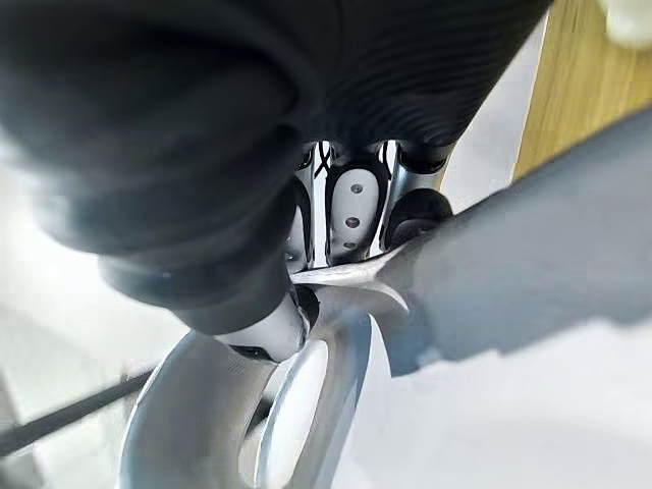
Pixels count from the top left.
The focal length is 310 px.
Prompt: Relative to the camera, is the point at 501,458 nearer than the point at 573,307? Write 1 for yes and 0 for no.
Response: 0

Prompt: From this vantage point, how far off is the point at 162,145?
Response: 41 mm

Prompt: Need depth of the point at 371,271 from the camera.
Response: 124 mm

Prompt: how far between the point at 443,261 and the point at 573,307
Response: 36 mm

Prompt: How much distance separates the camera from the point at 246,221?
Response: 56 mm

